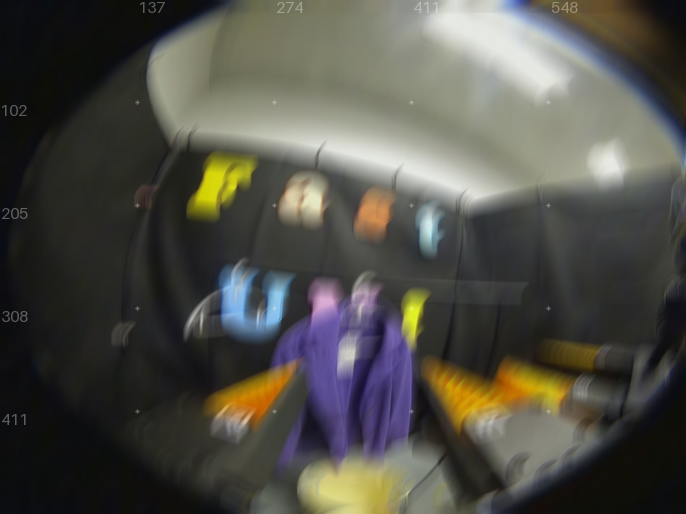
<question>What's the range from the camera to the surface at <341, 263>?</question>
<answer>109.0 centimeters.</answer>
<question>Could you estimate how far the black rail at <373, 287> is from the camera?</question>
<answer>54.2 centimeters.</answer>
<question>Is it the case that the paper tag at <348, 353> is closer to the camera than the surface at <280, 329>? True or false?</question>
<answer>True.</answer>
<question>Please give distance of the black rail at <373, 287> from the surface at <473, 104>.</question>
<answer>228.6 centimeters.</answer>
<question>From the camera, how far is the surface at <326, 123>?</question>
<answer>157.7 centimeters.</answer>
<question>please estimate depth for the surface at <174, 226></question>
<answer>88.1 centimeters.</answer>
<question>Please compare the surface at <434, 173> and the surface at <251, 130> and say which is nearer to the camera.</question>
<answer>The surface at <251, 130>.</answer>
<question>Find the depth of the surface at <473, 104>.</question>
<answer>144.7 centimeters.</answer>
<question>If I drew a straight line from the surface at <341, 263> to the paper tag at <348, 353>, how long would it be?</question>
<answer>61.4 centimeters.</answer>
